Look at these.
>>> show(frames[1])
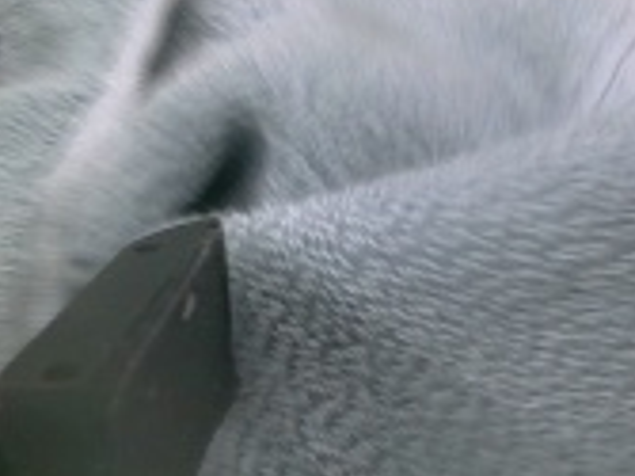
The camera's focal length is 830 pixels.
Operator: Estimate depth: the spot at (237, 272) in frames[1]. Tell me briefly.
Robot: Depth: 0.104 m.
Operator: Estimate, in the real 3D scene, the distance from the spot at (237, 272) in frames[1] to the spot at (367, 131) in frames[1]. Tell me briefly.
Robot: It's about 0.036 m.
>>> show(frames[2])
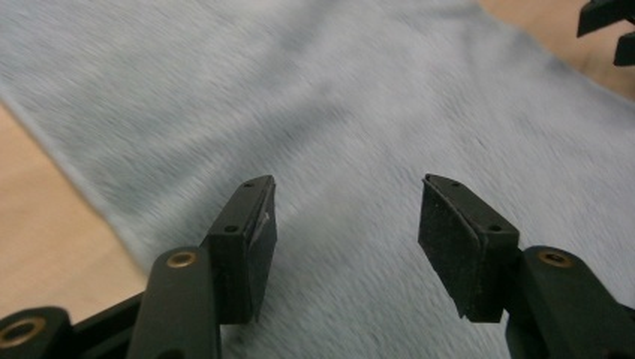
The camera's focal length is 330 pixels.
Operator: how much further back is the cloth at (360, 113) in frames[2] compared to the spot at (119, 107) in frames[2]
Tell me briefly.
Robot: That's about 0.040 m.
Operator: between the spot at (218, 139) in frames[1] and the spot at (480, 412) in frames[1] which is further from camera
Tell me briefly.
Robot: The spot at (218, 139) in frames[1], I'd say.
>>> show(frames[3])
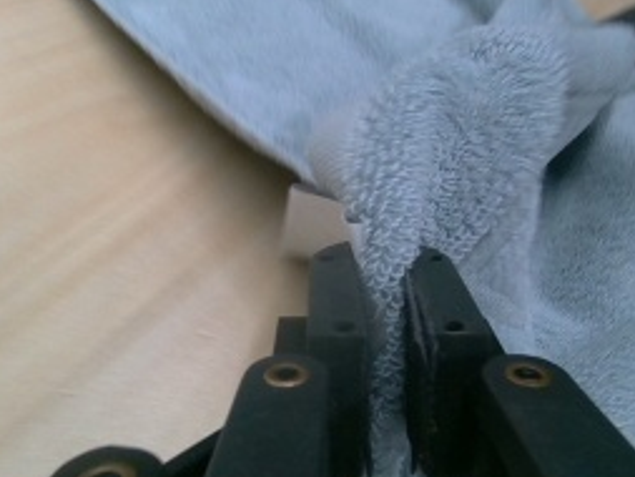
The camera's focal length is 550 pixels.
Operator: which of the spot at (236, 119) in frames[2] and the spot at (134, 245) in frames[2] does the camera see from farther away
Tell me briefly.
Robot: The spot at (236, 119) in frames[2] is more distant.
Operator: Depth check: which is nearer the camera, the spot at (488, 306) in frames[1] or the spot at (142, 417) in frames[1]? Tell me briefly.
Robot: The spot at (142, 417) in frames[1] is closer.
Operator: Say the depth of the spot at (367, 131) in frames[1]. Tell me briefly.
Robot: About 0.127 m.
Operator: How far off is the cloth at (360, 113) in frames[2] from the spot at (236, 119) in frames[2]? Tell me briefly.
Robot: Just about 0.071 m.
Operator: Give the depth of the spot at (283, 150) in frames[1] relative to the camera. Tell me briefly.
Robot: Around 0.125 m.
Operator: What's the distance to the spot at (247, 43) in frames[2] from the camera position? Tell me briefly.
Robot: Looks like 0.200 m.
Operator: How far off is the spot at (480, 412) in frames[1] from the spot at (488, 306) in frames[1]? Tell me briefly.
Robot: About 0.013 m.
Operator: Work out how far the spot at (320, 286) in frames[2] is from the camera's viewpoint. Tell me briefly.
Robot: The spot at (320, 286) in frames[2] sits about 0.129 m away.
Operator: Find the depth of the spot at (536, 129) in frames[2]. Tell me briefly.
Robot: I'd say 0.227 m.
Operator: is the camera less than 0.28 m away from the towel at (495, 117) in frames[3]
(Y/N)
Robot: Y
